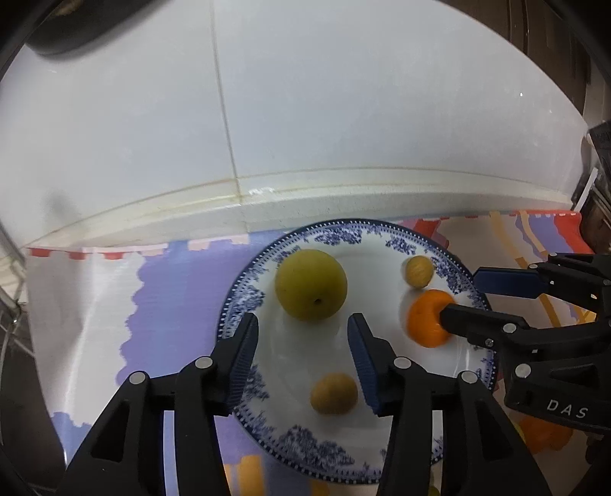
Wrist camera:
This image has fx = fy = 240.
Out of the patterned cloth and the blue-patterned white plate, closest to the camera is the blue-patterned white plate.
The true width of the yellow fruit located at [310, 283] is 1.9 in.
